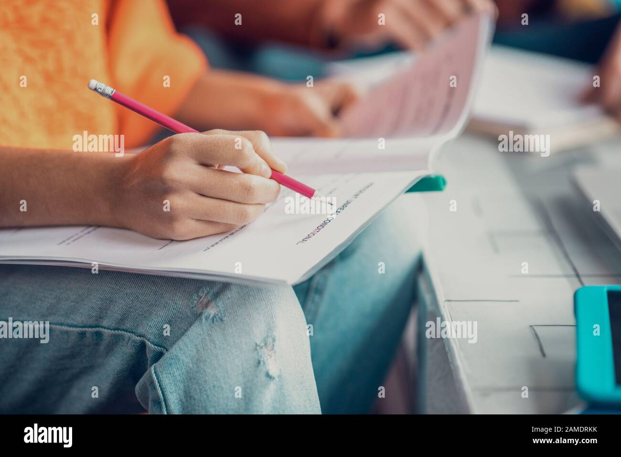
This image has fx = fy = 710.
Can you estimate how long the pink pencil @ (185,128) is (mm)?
168
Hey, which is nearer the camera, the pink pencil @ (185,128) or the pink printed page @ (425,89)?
pink pencil
